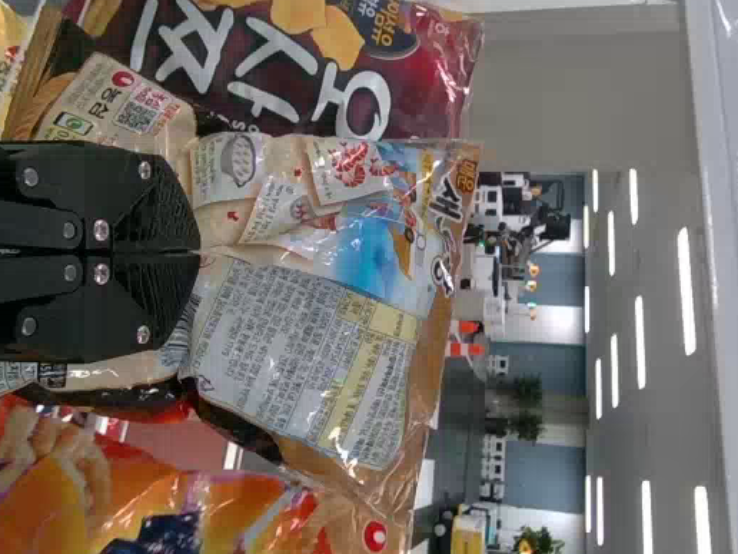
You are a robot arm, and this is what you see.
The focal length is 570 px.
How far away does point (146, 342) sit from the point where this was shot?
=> 15 cm.
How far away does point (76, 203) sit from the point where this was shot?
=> 12 cm.
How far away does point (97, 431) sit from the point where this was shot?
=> 27 cm.
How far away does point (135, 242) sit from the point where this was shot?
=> 14 cm.
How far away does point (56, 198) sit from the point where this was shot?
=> 12 cm.
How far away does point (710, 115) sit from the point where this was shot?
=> 29 cm.
